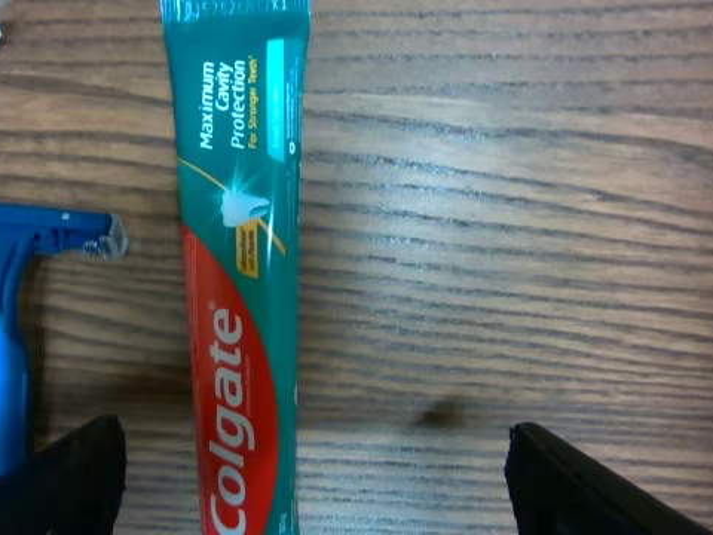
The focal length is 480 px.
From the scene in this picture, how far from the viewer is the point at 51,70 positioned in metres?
0.11

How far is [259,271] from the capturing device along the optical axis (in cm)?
9.8

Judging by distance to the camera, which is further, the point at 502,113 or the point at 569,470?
the point at 502,113

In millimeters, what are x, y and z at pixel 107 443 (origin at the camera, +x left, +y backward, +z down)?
(45, -84, 32)

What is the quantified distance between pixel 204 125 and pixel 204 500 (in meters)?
0.08

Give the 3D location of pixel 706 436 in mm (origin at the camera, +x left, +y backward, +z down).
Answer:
(-88, -128, 43)

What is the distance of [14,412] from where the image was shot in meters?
0.10

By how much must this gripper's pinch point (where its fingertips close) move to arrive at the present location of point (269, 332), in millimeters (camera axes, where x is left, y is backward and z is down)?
(10, -3, -21)

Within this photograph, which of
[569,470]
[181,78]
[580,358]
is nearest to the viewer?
[569,470]

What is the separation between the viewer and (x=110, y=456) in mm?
85

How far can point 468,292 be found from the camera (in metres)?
0.12

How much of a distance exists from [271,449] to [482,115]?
91 millimetres

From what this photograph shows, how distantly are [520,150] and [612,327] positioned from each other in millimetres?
50

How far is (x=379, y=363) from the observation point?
0.12m

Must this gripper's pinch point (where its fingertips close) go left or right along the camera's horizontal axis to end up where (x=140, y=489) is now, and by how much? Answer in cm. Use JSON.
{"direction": "left", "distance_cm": 4.5}

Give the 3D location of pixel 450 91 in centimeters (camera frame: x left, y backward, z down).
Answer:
(-2.2, -11.8, -4.2)

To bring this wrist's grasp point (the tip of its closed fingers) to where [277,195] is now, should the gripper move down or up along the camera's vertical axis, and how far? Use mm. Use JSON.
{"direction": "up", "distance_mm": 49}

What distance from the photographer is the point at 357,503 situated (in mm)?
119

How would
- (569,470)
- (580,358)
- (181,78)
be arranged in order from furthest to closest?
(580,358) > (181,78) > (569,470)

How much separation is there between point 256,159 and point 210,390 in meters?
0.05

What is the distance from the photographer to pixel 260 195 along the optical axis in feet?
0.32

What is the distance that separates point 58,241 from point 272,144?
0.171ft

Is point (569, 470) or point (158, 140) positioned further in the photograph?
point (158, 140)

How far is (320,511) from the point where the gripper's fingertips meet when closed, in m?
0.04

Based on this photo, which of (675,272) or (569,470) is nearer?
(569,470)

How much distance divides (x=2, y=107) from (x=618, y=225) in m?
0.15

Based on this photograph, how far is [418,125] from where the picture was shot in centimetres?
11.8
